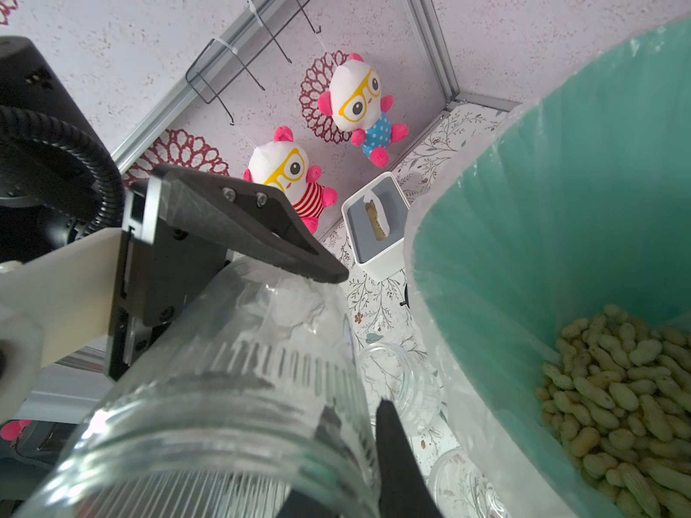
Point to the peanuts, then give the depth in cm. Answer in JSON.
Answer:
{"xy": [646, 403], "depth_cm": 21.4}

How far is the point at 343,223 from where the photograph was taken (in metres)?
0.68

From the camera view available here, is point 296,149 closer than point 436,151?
Yes

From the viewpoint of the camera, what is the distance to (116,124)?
516mm

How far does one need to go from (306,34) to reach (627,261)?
23.26 inches

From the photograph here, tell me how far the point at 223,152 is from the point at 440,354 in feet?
1.98

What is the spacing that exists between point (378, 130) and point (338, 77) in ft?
0.41

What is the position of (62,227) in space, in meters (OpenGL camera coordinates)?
(-0.151, 0.016, -0.162)

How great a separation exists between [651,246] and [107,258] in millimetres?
356

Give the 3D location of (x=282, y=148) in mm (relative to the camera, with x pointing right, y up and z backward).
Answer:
(-117, 194, -547)

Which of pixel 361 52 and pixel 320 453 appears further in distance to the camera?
pixel 361 52

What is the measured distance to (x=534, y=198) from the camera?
0.653 feet

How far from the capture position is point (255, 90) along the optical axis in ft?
1.82

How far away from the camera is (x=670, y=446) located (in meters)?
0.20

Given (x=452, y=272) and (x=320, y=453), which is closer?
(x=320, y=453)

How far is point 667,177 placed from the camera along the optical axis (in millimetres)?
184

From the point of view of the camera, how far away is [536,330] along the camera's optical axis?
266mm

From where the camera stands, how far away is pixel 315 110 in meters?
0.62
